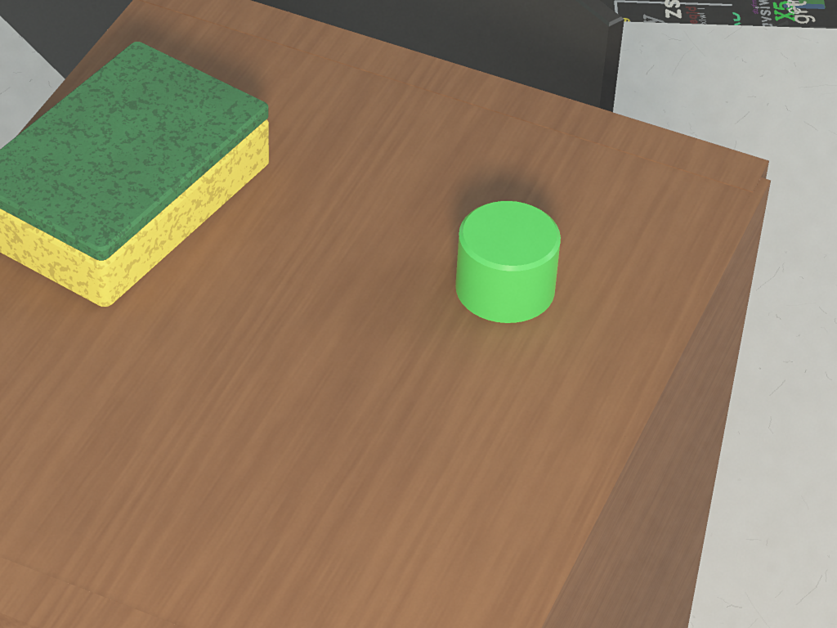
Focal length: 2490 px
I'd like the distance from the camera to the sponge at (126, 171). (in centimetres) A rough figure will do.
79 cm
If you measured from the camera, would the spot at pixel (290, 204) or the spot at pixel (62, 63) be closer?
the spot at pixel (290, 204)
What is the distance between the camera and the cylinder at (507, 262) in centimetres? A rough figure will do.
77 cm
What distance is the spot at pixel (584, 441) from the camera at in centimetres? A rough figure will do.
75 cm
